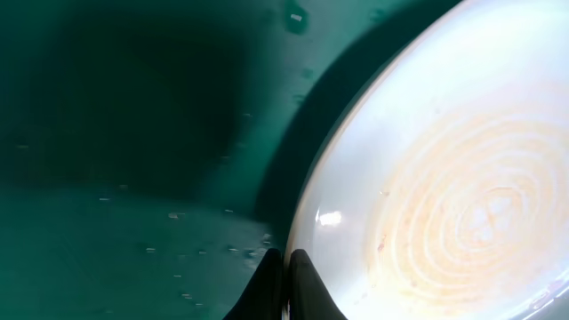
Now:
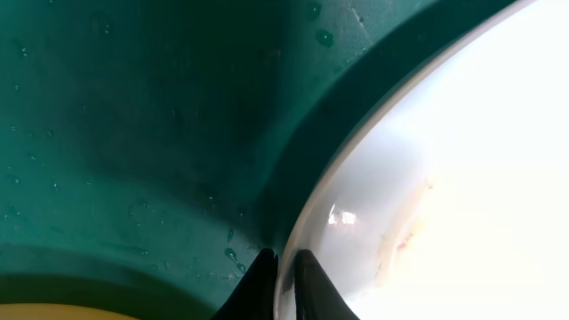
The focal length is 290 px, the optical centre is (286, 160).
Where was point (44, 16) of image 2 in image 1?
out of view
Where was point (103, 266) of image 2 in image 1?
out of view
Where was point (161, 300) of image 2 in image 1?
out of view
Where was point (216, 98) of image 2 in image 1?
[135, 173]
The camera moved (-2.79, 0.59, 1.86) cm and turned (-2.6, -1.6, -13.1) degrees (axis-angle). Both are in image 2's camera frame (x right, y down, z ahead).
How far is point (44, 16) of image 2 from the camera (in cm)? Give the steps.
Match in image 1: out of view, so can't triangulate
Estimated depth ≈ 6.8 cm
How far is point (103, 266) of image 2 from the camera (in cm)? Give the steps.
Match in image 1: out of view, so can't triangulate
Estimated depth ≈ 10.3 cm
